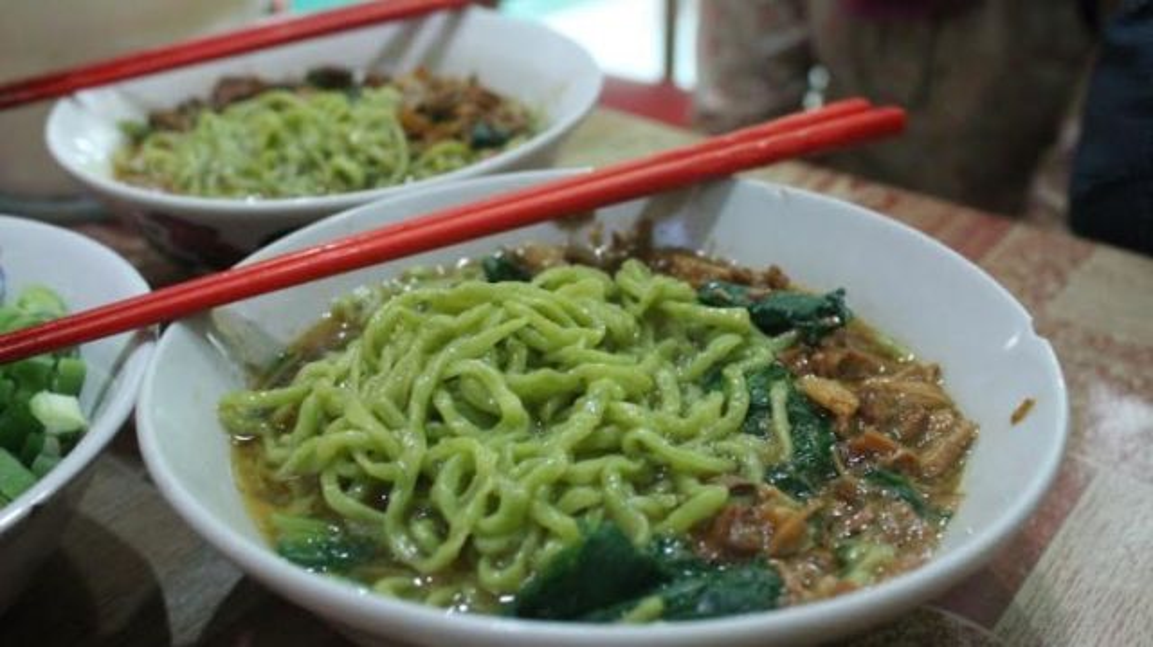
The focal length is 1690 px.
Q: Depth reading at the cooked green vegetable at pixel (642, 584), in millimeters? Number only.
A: 314
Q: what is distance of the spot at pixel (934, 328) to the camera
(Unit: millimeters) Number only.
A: 381
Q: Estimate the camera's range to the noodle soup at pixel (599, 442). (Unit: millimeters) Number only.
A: 347
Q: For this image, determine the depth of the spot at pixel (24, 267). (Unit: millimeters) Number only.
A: 404
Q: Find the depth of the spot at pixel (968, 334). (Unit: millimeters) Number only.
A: 371
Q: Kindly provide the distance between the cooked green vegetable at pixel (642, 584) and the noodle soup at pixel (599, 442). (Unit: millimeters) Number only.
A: 42
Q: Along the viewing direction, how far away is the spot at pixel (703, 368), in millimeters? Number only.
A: 372
